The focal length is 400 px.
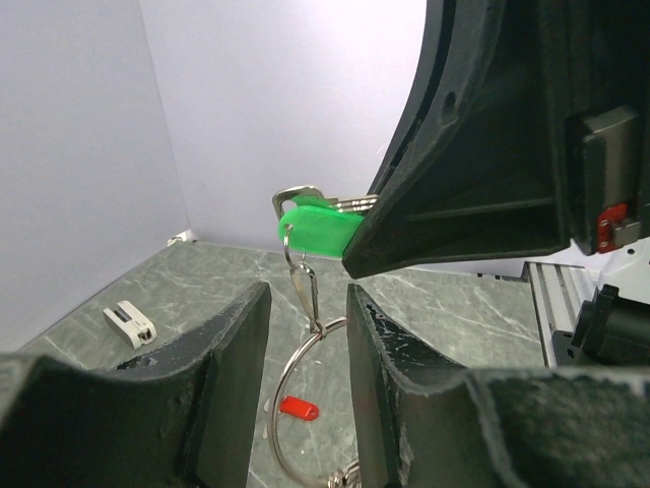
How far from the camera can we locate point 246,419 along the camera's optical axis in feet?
0.36

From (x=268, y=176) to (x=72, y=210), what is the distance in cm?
34.6

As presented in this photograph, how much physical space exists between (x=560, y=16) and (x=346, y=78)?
61.6 centimetres

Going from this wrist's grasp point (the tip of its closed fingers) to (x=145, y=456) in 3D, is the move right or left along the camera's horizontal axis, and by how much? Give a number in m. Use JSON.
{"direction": "left", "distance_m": 0.027}

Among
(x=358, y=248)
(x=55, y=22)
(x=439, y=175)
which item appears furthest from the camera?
(x=55, y=22)

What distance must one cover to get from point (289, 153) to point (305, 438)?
506 millimetres

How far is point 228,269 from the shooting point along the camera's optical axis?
0.75 metres

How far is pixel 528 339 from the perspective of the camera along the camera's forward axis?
537 millimetres

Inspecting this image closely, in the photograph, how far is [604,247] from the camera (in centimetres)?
12.1

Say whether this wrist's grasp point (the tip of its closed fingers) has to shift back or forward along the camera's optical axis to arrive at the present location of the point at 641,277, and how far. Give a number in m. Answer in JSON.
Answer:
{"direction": "forward", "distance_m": 0.204}

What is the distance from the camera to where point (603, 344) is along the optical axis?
1.231ft

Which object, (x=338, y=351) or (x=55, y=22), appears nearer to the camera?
(x=338, y=351)

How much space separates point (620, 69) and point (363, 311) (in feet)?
0.29

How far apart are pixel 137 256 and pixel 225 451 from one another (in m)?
0.80

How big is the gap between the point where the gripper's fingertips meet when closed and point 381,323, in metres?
0.05

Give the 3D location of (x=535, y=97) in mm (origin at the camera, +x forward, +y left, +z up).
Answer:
(102, -55, 39)

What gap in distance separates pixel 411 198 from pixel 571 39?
60 millimetres

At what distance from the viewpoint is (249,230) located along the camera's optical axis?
867 mm

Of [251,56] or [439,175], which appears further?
[251,56]

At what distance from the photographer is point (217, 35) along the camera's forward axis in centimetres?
69.4

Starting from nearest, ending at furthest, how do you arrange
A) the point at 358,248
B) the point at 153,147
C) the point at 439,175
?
the point at 439,175 < the point at 358,248 < the point at 153,147

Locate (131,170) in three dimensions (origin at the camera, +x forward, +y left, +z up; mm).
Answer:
(752, 366, 146)

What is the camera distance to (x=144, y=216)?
0.80 m

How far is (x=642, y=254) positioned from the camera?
35.1 centimetres

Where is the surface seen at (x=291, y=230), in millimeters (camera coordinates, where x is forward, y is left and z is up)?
(149, 12, 6)

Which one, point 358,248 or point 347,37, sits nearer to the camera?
point 358,248

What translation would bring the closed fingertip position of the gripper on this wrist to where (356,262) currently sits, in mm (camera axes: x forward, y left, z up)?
(7, -12, 13)
